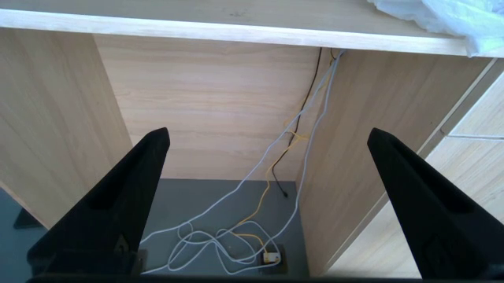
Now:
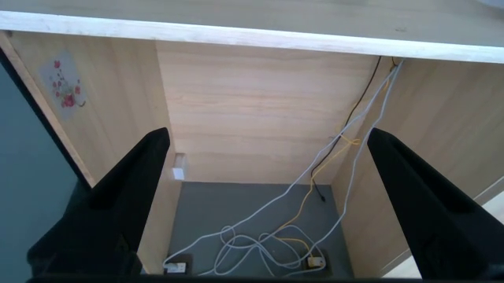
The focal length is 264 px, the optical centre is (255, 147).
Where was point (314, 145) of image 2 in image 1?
[271, 140]
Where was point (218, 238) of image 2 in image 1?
[175, 234]
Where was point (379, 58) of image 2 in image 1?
[320, 51]
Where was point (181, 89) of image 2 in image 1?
[128, 84]
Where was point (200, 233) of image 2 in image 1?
[158, 228]
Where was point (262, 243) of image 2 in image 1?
[218, 239]
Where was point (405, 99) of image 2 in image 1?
[344, 92]
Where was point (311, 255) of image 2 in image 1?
[265, 250]
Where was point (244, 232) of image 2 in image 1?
[202, 228]
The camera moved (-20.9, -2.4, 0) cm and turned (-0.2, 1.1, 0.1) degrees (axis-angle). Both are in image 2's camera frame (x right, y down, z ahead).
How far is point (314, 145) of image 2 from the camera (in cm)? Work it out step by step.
Match in image 1: (271, 140)
Lens distortion: small
Without the rotation = (271, 140) rotated by (0.2, -1.1, -0.1) degrees = (266, 139)
Parallax in x = 266 − 314 = -48 px
Pixels from centre = 266 − 255 = 11 px
Depth = (focal length × move right − pixels from centre × move ahead) / parallax = (264 × (-20.9) − 11 × 0) / (-48) = (-5517.6 − 0) / (-48) = -5517.6 / (-48) = 115.0 cm
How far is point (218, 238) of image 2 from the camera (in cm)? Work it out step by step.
Match in image 1: (175, 234)
Lens distortion: small
Without the rotation = (175, 234) rotated by (0.2, -1.1, -0.1) degrees = (170, 234)
Parallax in x = 170 − 218 = -48 px
Pixels from centre = 170 − 255 = -85 px
Depth = (focal length × move right − pixels from centre × move ahead) / parallax = (264 × (-20.9) − (-85) × 0) / (-48) = (-5517.6 − 0) / (-48) = -5517.6 / (-48) = 115.0 cm
